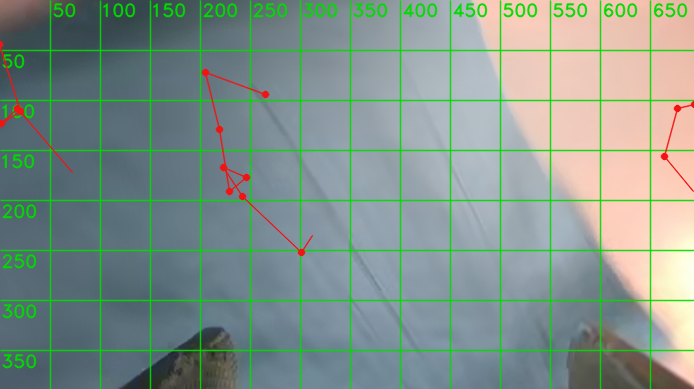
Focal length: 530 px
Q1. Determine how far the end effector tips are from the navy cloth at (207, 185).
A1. 15.3 cm.

